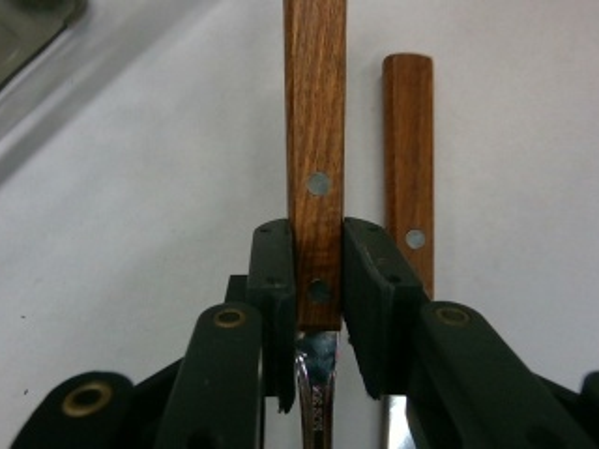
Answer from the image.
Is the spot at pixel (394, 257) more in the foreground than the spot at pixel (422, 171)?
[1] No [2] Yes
[2]
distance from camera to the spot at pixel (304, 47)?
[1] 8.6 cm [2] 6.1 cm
[1]
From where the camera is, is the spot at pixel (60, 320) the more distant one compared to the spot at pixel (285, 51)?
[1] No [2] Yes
[2]
